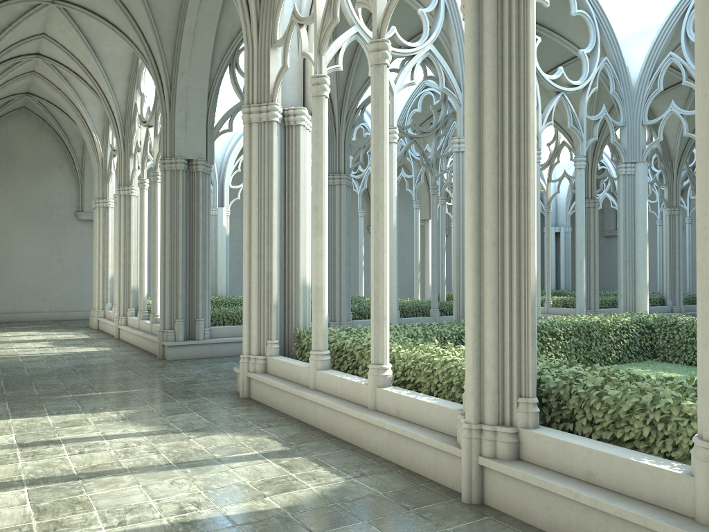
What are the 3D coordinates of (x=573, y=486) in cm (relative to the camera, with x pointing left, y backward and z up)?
(-139, -390, -140)

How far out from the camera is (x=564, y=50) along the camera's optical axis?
1621cm

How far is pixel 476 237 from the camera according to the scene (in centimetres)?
462

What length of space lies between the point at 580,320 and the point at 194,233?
25.3 ft

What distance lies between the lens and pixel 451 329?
9442mm

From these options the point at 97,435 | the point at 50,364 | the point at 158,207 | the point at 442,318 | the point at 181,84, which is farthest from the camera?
the point at 442,318

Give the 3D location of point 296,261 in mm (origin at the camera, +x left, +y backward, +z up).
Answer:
(816, -8664, 64)

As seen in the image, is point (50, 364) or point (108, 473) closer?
point (108, 473)

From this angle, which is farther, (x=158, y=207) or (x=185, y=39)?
(x=158, y=207)

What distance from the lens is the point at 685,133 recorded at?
12064mm

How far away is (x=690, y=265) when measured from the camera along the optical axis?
2527cm

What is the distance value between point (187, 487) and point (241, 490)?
17.7 inches

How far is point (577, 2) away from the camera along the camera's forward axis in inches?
487

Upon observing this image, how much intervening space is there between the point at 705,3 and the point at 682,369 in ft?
28.7

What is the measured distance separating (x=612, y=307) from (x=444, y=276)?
655 cm

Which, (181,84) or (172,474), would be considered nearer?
(172,474)

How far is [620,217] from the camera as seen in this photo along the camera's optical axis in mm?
13060

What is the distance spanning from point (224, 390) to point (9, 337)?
10576 mm

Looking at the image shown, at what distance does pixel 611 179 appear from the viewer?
20174mm

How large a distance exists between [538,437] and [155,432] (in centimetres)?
418

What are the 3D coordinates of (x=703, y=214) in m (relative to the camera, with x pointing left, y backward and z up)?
(-1.91, -3.36, 0.28)

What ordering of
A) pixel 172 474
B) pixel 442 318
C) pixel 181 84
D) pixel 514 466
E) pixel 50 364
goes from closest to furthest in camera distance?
pixel 514 466 < pixel 172 474 < pixel 50 364 < pixel 181 84 < pixel 442 318

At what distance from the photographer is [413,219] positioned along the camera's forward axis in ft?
104
